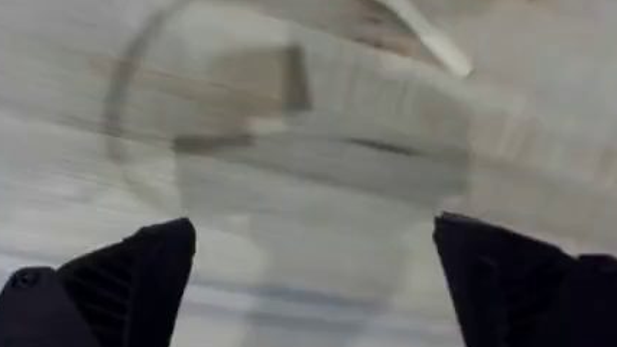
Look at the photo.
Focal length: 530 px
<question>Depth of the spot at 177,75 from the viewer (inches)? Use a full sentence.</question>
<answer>Seen from the camera, the spot at 177,75 lies at a depth of 12.4 inches.</answer>
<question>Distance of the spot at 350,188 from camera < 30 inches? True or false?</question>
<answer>true</answer>
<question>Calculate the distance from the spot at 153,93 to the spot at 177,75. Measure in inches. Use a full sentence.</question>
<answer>The 3D distance between the spot at 153,93 and the spot at 177,75 comes to 0.7 inches.</answer>
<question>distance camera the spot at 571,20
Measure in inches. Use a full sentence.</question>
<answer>Measured from the camera, the spot at 571,20 is 13.8 inches away.</answer>
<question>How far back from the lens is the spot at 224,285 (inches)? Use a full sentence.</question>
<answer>The camera is separated from the spot at 224,285 by 14.0 inches.</answer>
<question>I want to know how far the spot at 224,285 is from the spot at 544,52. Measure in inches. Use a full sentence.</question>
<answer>The estimated distance from the spot at 544,52 to the spot at 224,285 is 10.4 inches.</answer>
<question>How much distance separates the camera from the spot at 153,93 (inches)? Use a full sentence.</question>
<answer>The spot at 153,93 lies at roughly 12.4 inches from the camera.</answer>
